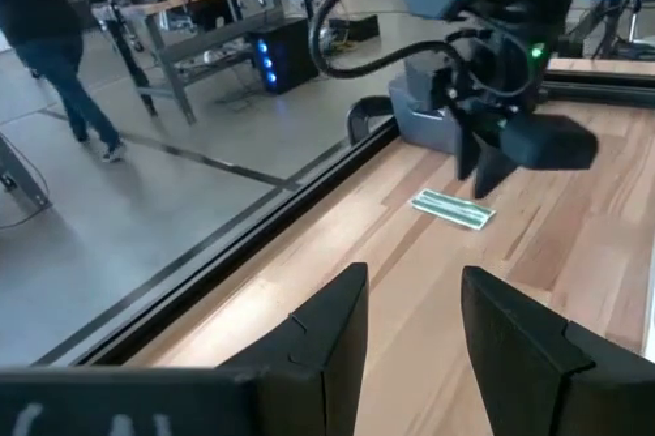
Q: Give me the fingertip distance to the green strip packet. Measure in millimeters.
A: 347 mm
